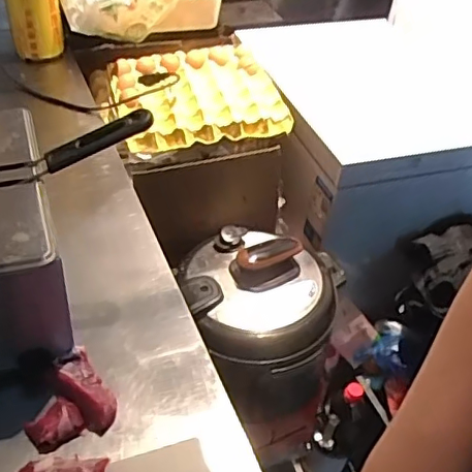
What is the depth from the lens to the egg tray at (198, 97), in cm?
108.0
